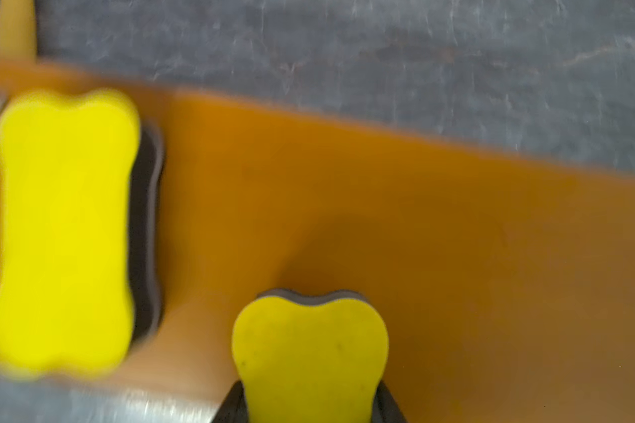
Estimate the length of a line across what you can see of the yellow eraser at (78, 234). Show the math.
True span ≈ 3.6 cm
Edges: (0, 232), (127, 236)
Span in pixels = √((127 − 0)² + (236 − 232)²) = 127 px
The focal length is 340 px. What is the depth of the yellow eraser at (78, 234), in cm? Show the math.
Depth = focal length × true span / span in pixels = 340 × 3.6 / 127 = 9.6 cm
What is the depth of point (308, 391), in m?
0.079
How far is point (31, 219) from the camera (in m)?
0.095
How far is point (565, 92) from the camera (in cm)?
27.1
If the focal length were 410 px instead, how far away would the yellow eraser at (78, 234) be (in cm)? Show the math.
Depth = focal length × true span / span in pixels = 410 × 3.6 / 127 = 11.6 cm
